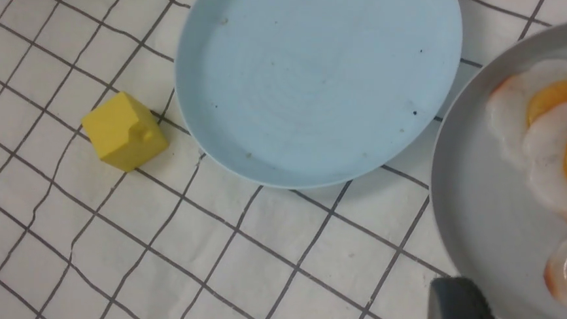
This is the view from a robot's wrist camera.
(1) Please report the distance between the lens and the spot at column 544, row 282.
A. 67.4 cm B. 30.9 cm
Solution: B. 30.9 cm
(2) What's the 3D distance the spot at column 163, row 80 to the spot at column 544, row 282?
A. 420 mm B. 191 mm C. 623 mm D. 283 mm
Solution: D. 283 mm
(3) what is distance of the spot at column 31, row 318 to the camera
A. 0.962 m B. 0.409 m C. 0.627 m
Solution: B. 0.409 m
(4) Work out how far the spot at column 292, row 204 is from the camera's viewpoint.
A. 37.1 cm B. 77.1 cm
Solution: A. 37.1 cm
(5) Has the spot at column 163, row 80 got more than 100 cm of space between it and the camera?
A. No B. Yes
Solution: A. No
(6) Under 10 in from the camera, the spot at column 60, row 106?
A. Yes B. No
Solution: B. No
